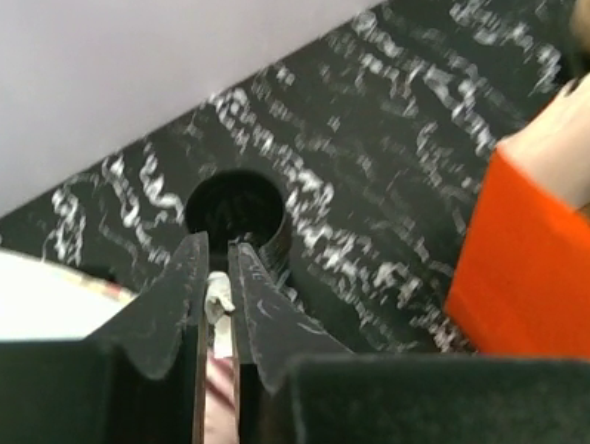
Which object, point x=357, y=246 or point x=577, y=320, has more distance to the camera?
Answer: point x=357, y=246
